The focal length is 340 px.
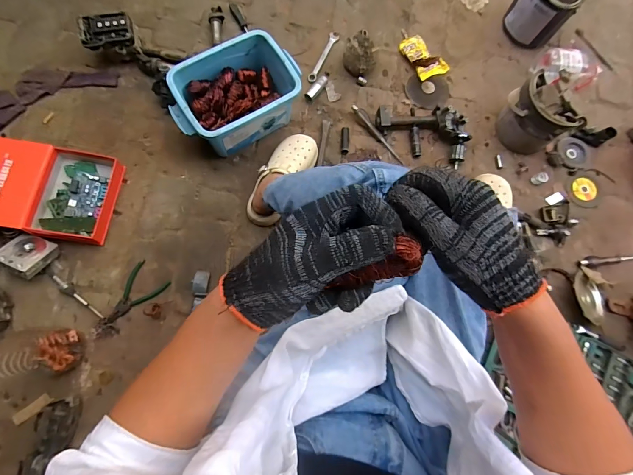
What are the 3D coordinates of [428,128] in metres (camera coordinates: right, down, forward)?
(0.301, -0.294, 0.912)

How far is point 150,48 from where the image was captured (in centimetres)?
89.1

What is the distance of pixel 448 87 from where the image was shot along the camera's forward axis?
0.944 meters

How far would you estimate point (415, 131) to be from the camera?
89.7 centimetres

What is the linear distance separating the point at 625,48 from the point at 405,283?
3.625 feet

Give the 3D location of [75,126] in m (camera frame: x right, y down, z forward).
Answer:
(-0.608, -0.281, 0.852)

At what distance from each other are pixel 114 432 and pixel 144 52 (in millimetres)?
918

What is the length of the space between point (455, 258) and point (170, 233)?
748 millimetres

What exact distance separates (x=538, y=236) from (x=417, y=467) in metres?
0.710

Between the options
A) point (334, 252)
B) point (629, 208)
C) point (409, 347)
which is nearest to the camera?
point (334, 252)

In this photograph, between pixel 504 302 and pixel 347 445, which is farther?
pixel 347 445

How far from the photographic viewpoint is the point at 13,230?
0.744 m

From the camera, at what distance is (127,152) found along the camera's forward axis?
2.795 ft

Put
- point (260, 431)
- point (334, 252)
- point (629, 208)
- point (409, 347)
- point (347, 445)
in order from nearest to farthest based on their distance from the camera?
point (334, 252) → point (260, 431) → point (347, 445) → point (409, 347) → point (629, 208)

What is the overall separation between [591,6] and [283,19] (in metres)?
0.931

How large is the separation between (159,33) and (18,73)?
1.191 ft

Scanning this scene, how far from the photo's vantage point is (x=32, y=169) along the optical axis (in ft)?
2.532

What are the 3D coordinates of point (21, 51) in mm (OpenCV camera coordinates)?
(-754, -476, 864)

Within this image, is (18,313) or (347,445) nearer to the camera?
(347,445)

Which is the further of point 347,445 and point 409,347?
point 409,347

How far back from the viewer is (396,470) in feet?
1.240

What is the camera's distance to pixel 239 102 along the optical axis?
80.7 centimetres

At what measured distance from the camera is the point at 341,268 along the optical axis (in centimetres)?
22.9
